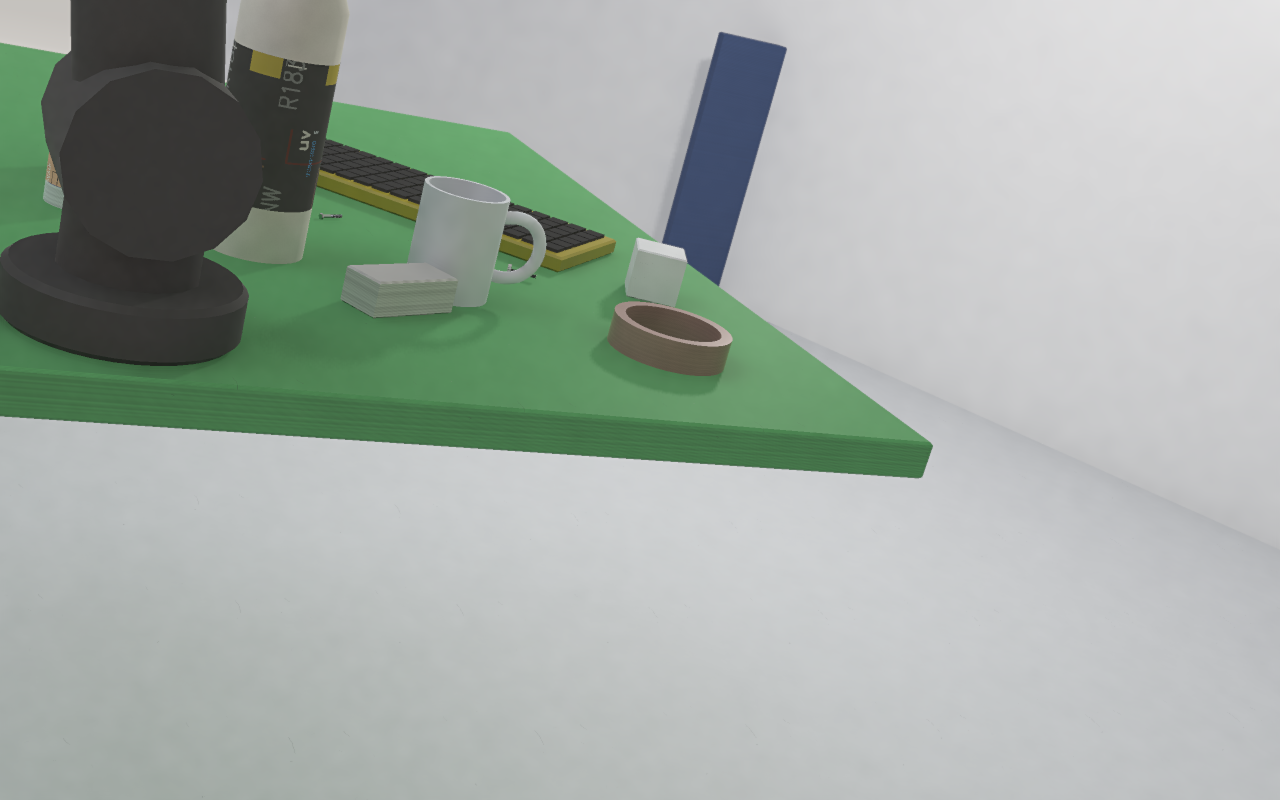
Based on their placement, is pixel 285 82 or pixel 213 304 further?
pixel 285 82

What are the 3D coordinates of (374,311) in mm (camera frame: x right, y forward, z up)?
(-185, 1061, 62)

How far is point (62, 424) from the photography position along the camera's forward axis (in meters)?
2.576

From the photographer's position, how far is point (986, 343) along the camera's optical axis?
405.9cm

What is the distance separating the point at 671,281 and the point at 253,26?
406 mm

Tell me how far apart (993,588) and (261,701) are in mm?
1549

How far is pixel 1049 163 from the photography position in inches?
153.64

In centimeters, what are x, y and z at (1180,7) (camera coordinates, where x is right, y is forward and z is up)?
(130.3, 366.9, 94.6)

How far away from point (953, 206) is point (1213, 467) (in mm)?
949

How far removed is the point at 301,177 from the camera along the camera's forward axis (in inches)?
43.68

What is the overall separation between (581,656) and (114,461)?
850 mm

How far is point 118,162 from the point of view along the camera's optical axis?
2.735ft

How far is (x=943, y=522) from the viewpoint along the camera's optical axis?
10.639ft

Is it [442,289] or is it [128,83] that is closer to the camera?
[128,83]

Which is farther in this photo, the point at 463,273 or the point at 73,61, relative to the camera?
the point at 463,273

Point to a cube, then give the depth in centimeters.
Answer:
[655,272], 128.8 centimeters

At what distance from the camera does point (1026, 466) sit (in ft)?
12.381

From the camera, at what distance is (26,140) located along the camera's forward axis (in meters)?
1.267
